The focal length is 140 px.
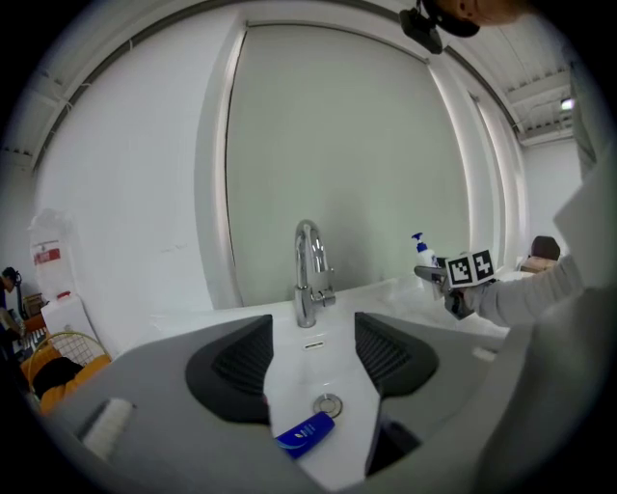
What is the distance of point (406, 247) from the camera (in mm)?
629

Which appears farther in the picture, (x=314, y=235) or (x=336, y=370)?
(x=336, y=370)

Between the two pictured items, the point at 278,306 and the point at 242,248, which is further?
the point at 242,248

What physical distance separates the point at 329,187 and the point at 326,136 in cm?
22.3

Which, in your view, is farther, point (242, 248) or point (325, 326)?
point (242, 248)

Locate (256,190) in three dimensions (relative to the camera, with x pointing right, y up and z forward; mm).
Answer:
(-198, 197, 487)

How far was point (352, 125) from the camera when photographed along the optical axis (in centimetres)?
52.3

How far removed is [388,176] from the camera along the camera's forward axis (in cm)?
57.6

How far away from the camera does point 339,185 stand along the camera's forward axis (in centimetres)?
54.0

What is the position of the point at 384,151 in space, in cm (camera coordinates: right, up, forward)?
(33.3, 42.9, 56.1)

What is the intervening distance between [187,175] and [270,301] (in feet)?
1.642

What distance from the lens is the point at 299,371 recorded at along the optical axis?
27.8cm

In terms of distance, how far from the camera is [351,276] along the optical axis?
58.5 cm

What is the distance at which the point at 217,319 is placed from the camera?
327 millimetres

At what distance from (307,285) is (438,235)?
817 millimetres

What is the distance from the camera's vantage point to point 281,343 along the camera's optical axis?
28.6 cm

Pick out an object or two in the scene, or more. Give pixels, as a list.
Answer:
- blue bottle (307, 433)

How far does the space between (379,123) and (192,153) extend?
2.549 feet
